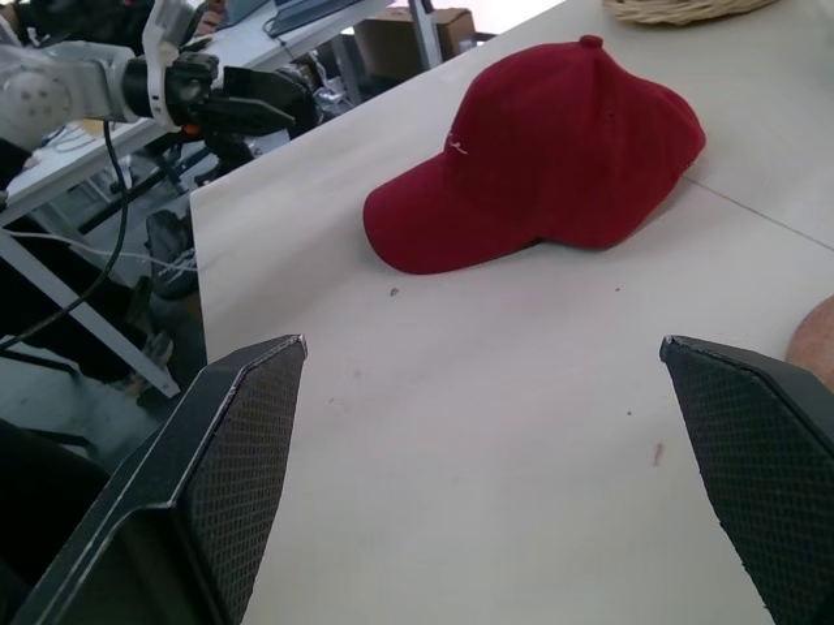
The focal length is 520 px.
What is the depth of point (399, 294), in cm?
40.5
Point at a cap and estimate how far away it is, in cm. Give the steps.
Pixel: (541, 158)
Edges: (449, 271), (630, 73)
Apparent span = sqrt((630 - 449)^2 + (271 - 73)^2) = 268 px
Real span ≈ 18.6 cm
Distance from the camera = focal length * real span / apparent span = 520 * 18.6 / 268 = 36.1 cm
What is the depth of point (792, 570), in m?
0.07
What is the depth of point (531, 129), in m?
0.35
